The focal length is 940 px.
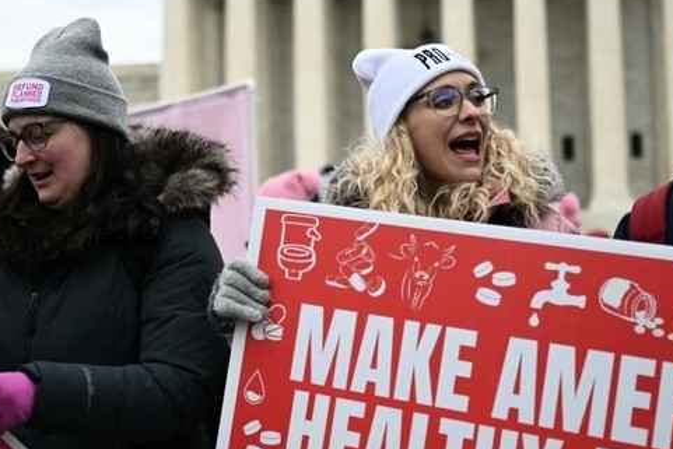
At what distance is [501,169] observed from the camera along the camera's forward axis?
10.7ft

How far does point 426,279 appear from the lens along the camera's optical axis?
2495mm

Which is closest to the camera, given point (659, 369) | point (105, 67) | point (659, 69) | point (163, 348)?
point (659, 369)

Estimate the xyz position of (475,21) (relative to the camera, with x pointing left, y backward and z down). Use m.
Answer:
(-5.60, -37.47, -8.20)

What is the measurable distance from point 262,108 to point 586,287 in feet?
113

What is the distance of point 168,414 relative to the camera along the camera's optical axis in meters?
2.63

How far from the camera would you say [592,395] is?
2.32m

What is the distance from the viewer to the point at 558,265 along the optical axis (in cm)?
240

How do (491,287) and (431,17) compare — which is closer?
(491,287)

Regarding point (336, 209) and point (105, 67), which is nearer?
point (336, 209)

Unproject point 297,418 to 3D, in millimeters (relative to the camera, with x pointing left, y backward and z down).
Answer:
(102, -2491, 508)

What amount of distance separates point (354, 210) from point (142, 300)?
760mm

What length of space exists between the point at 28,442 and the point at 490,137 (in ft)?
6.05

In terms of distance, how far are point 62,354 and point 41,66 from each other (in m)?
0.95

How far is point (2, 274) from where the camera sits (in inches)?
120

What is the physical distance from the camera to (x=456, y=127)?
3.36 meters

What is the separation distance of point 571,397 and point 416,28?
36.6m

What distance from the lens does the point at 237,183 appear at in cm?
314

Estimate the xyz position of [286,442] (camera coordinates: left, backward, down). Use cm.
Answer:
(13, -249, 57)

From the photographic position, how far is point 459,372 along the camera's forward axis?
242 cm

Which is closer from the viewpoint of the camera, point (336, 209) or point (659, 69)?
point (336, 209)

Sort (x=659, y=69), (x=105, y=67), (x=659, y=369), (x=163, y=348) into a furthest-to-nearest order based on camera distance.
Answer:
(x=659, y=69)
(x=105, y=67)
(x=163, y=348)
(x=659, y=369)

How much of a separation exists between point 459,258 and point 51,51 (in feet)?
5.24
